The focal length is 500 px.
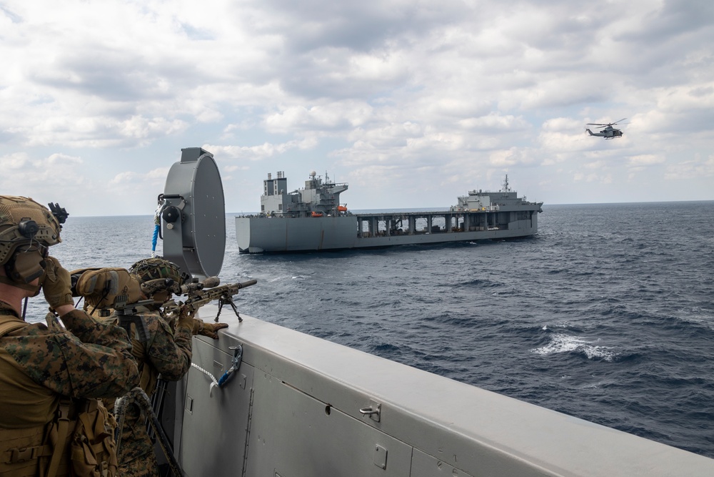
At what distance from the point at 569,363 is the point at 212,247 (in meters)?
11.6

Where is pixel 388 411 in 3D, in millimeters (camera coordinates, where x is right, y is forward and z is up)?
(142, 2281, -791)

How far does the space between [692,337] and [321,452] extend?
17.4 metres

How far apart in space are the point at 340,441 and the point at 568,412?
879cm

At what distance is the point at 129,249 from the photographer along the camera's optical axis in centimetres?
5131

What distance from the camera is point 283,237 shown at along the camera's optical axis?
46.6 m

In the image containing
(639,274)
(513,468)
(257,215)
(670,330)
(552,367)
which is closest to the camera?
(513,468)

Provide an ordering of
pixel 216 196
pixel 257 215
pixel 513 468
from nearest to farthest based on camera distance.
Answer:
1. pixel 513 468
2. pixel 216 196
3. pixel 257 215

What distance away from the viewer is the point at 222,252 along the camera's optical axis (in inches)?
202

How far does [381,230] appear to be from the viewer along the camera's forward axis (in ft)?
197

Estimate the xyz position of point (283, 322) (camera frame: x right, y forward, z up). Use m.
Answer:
(-3.08, 20.75, -3.48)

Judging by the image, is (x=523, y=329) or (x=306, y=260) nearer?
(x=523, y=329)

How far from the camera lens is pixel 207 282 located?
12.7 ft

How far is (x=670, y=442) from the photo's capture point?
8.69 m

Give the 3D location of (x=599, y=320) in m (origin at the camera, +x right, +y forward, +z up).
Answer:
(9.12, 18.75, -3.06)

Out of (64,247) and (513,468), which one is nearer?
(513,468)

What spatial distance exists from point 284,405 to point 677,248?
51032mm

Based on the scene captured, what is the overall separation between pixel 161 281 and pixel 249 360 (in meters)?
0.79

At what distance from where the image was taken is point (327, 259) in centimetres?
4362

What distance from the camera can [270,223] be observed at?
152ft

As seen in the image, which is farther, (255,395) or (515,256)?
(515,256)

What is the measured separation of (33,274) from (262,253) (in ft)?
152

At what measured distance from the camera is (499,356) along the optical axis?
14.3 m
